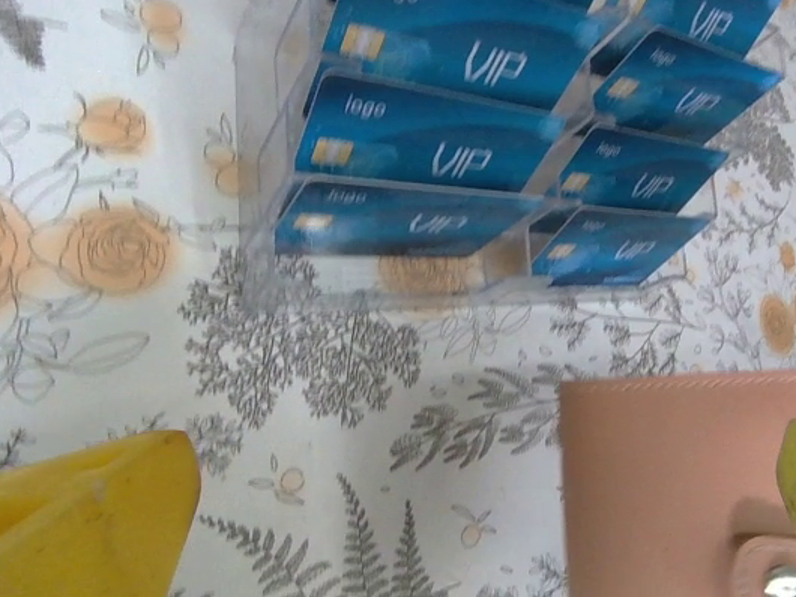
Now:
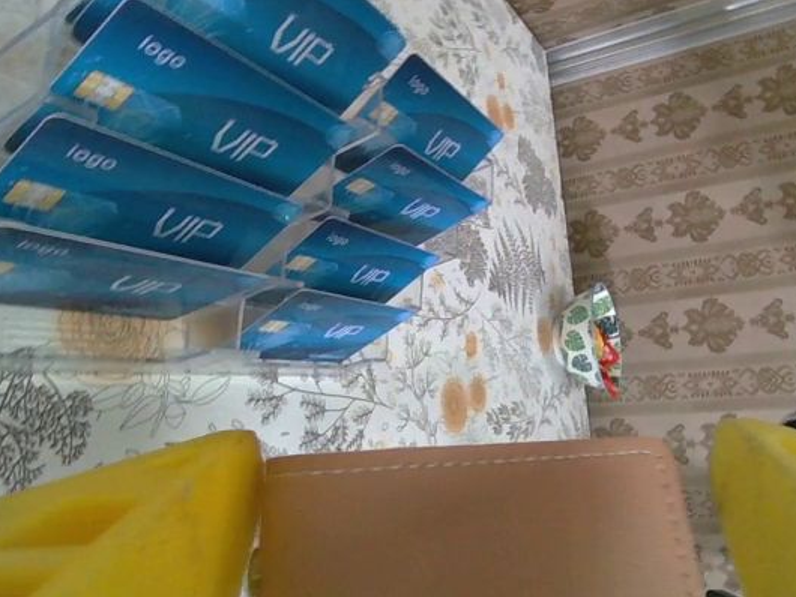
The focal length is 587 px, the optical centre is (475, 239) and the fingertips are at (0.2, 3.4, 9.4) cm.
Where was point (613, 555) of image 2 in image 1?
out of view
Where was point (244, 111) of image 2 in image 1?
[486, 30]
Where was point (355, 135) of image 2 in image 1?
[604, 29]
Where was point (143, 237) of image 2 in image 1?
[425, 177]
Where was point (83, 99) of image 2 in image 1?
[348, 54]
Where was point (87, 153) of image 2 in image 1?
[361, 102]
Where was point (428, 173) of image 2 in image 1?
[698, 56]
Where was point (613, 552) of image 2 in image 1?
out of view
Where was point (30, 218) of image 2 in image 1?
[334, 173]
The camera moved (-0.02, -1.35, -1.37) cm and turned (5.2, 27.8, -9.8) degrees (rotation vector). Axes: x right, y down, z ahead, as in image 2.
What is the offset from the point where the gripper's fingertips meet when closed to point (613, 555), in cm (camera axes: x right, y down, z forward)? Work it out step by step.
Match in image 1: out of view, so can't triangulate
Estimated depth: about 8.8 cm
Right of the camera = (x - centre x) * depth / focal length = (613 - 475) * 8.8 / 587 = 2.1 cm
Down from the camera = (y - centre y) * depth / focal length = (555 - 239) * 8.8 / 587 = 4.7 cm
Offset = (right, down, depth) - fingertips = (2.1, 4.7, 8.8) - (0.2, 3.4, 9.4) = (1.9, 1.3, -0.6) cm
Would the fingertips close on that exact spot? maybe
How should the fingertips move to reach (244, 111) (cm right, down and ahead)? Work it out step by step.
Match in image 1: (486, 30)
Lens distortion: small
Corrected for the turn = (486, 30) rotated by (-5.2, -27.8, 9.8) degrees = (221, 51)
Shift in y = 51 - 111 = -60 px
Pixels from centre = 51 - 239 = -188 px
Depth = (focal length * move down - pixels from centre * move ahead) / shift = (587 * (-1.35) - (-188) * (-1.37)) / (-60) = (-792.45 - 257.56) / (-60) = -1050.01 / (-60) = 17.5 cm
Right of the camera = (x - centre x) * depth / focal length = (244 - 475) * 17.5 / 587 = -6.9 cm
Down from the camera = (y - centre y) * depth / focal length = (111 - 239) * 17.5 / 587 = -3.8 cm
Offset = (right, down, depth) - fingertips = (-6.9, -3.8, 17.5) - (0.2, 3.4, 9.4) = (-7.1, -7.2, 8.1) cm
Would the fingertips close on that exact spot? no
